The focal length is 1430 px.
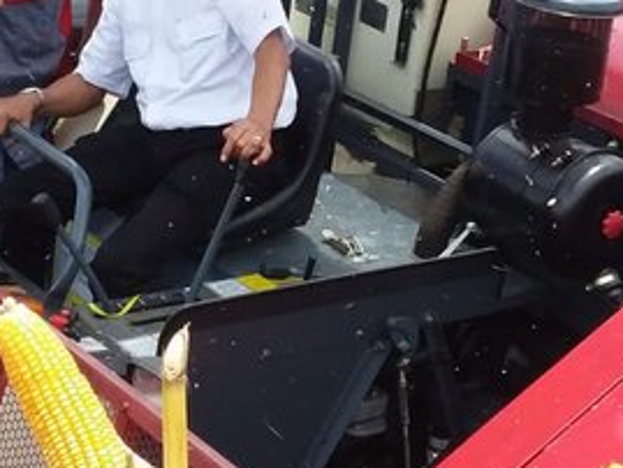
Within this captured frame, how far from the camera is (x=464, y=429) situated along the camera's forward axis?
12.0ft

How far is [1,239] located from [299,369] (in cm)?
101

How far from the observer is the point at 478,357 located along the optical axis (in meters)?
3.87

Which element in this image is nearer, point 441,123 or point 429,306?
point 429,306

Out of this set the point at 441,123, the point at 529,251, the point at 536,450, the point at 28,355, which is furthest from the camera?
the point at 441,123

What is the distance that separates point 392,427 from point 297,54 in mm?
1023

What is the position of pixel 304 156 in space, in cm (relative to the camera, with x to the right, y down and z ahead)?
(-2, -20, 378)

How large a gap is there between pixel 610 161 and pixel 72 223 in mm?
1310

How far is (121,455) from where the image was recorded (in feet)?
5.63

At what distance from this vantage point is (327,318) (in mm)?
3246

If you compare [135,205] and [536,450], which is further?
[135,205]

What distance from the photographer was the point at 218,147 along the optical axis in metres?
3.64

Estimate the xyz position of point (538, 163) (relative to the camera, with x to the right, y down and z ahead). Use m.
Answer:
(0.54, -0.17, 3.45)

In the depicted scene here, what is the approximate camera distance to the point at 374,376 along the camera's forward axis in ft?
11.1

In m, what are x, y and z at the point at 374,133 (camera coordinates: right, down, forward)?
(0.19, -0.31, 4.45)

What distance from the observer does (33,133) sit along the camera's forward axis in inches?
140

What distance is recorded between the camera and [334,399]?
3.37 metres

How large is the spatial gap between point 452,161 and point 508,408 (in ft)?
4.54

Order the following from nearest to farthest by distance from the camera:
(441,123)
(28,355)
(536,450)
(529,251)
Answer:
(28,355) < (536,450) < (529,251) < (441,123)

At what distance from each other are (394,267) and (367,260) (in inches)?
19.7

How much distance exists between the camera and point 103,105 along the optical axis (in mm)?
4217

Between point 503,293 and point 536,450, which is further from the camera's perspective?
point 503,293

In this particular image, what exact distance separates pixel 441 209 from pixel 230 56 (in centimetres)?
66
